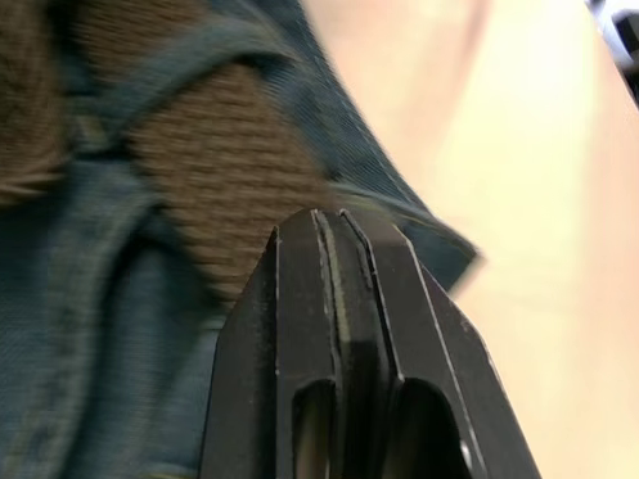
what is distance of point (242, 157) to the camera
10.7 centimetres.

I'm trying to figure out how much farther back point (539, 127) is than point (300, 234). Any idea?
15.6 centimetres.

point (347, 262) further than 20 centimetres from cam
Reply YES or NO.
NO.

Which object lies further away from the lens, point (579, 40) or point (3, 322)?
Point (579, 40).

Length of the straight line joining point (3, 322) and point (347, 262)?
7.1 centimetres.

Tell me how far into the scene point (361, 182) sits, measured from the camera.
12.1 centimetres.

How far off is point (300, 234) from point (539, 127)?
19.3 centimetres.

